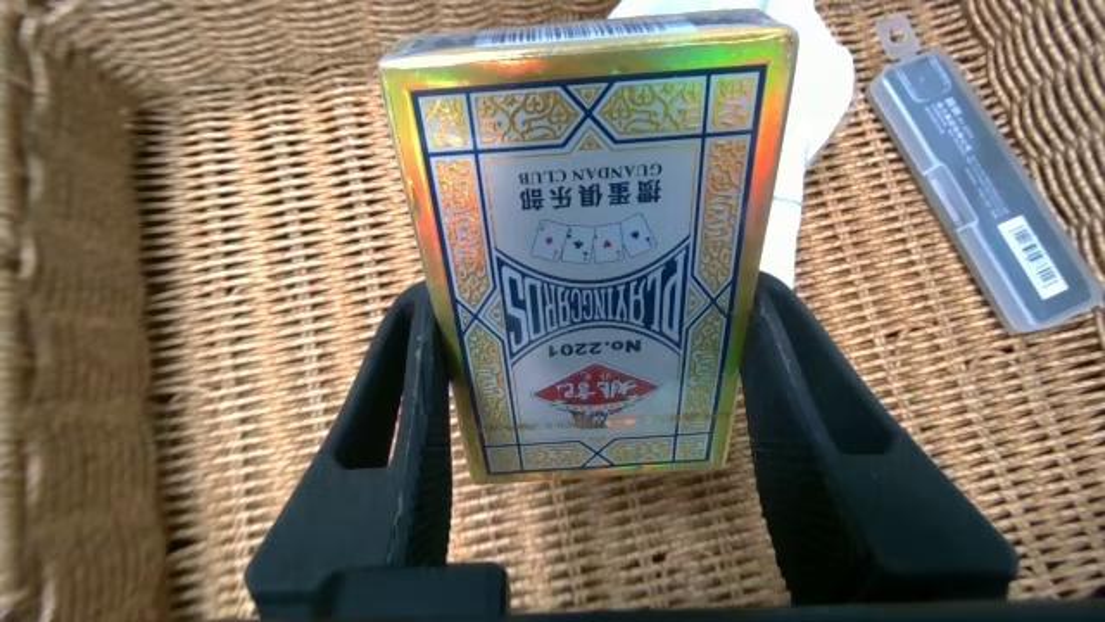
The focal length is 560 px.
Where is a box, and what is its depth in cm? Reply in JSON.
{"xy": [589, 132], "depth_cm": 8.3}
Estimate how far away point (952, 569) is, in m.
0.060
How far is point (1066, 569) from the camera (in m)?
0.212
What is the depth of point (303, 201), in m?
0.231
